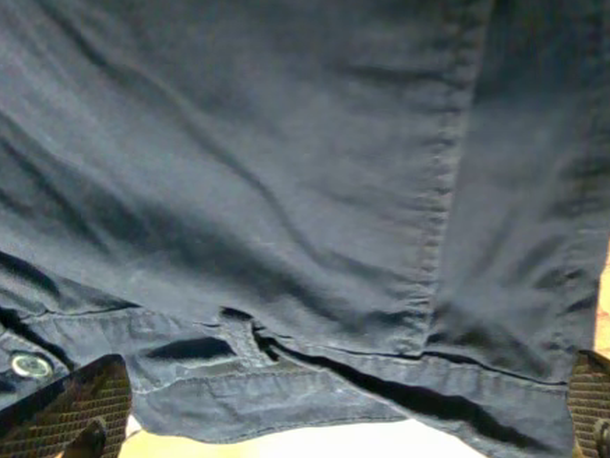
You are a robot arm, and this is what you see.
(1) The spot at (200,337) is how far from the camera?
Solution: 19.0cm.
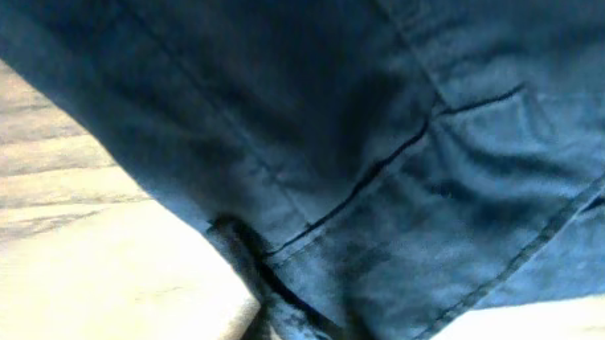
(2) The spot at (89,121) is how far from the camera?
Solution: 8.4cm.
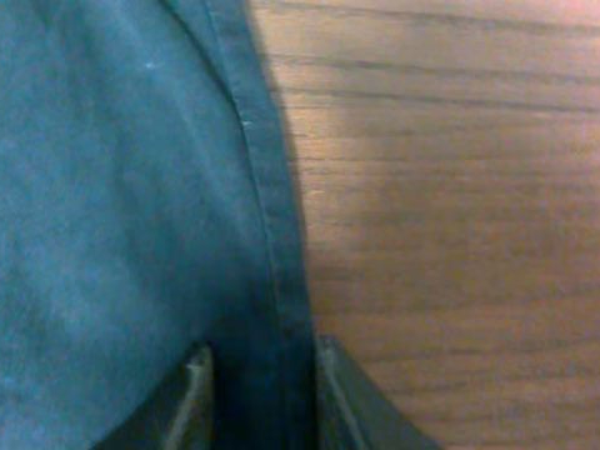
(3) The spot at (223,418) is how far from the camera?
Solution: 9.3cm.
